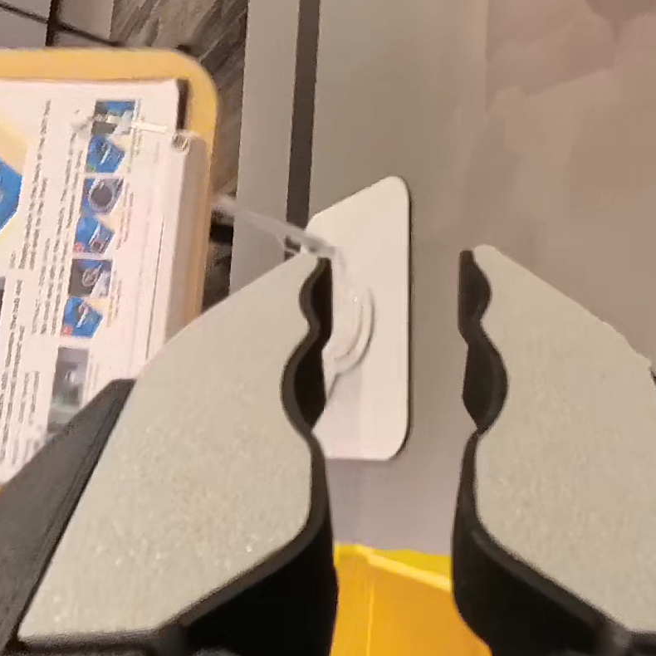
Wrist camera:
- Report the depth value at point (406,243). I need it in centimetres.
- ~51.3 cm.
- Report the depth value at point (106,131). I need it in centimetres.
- ~48.2 cm.
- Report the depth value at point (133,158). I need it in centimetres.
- ~47.2 cm.
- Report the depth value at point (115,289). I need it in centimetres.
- ~46.6 cm.
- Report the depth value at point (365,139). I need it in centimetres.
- ~58.6 cm.
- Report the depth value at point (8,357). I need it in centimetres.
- ~48.0 cm.
